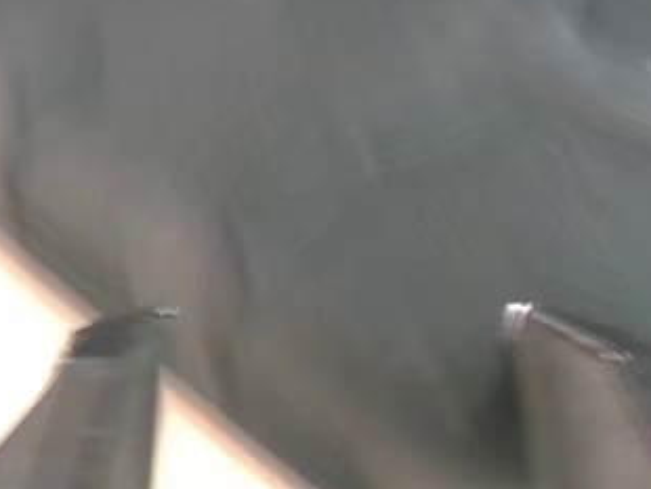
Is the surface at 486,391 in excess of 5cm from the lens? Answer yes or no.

yes

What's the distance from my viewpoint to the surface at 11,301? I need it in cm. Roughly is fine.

15cm

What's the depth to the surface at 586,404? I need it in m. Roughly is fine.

0.08m

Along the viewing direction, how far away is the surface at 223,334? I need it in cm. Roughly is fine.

12cm

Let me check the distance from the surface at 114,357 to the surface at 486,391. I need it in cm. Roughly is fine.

5cm

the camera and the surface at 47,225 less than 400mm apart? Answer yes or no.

yes

